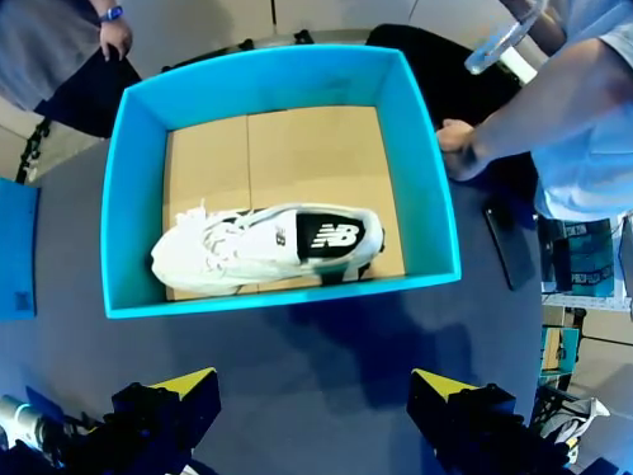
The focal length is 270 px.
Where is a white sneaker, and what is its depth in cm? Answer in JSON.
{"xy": [272, 245], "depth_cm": 25.8}
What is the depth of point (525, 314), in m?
0.388
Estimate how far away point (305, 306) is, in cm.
36.9
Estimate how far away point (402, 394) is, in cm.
37.4
